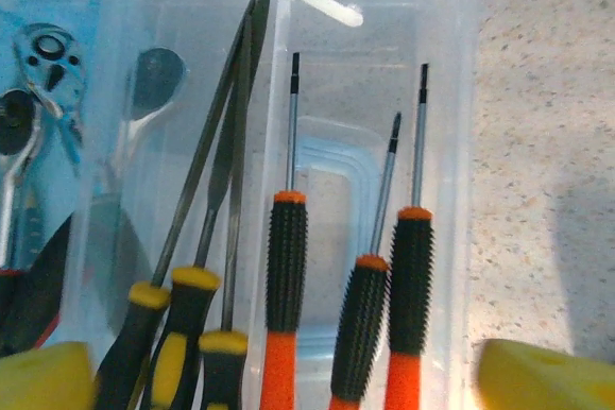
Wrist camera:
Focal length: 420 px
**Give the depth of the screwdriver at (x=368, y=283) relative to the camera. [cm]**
approximately 13.1 centimeters

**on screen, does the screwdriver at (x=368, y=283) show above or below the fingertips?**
above

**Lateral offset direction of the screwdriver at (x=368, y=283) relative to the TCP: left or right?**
right

